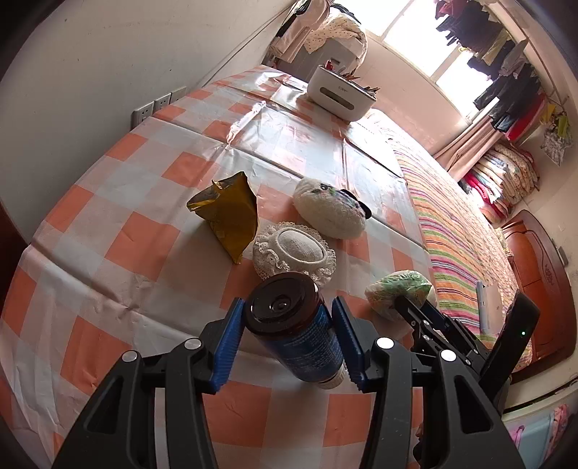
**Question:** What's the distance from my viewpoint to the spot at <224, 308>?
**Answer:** 17.3 cm.

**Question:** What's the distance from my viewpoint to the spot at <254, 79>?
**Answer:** 49.9 cm.

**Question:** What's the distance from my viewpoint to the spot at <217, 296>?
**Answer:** 17.6 cm.

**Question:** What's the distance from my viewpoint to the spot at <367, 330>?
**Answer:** 8.6 cm.

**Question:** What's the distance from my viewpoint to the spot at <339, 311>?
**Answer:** 10.4 cm.

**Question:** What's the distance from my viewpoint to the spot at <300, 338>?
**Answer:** 9.5 cm.

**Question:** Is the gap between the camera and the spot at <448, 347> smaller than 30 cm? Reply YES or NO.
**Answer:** YES.

